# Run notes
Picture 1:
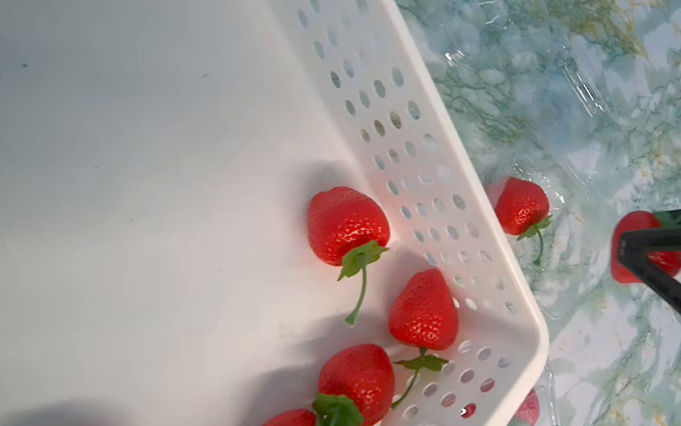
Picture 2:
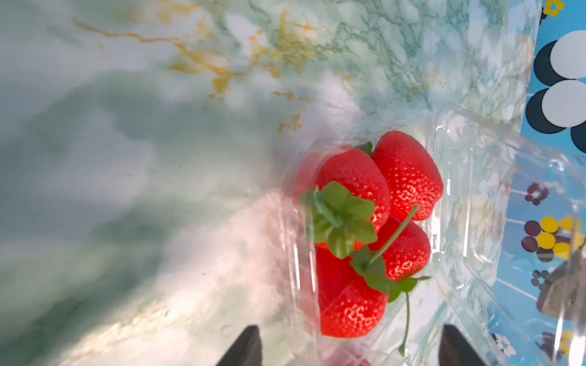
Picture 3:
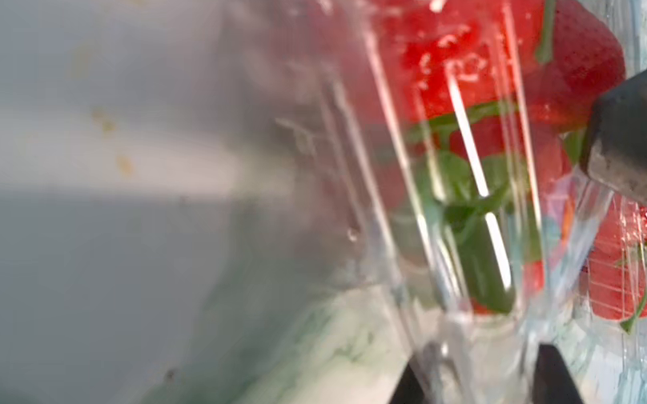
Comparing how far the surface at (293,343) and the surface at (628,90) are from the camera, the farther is the surface at (293,343).
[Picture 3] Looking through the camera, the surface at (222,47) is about 9 cm away.
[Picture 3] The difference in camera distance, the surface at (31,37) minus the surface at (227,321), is -3 cm.
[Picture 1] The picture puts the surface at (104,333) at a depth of 21 cm.
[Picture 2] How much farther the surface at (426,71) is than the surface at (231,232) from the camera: 9 cm.
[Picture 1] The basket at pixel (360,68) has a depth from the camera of 21 cm.
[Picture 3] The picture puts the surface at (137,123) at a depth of 8 cm.
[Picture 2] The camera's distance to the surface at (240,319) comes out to 14 cm.
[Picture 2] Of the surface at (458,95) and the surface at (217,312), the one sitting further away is the surface at (458,95).
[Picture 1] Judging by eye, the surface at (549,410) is 30 cm from the camera.
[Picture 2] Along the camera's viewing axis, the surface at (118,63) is 9 cm out.
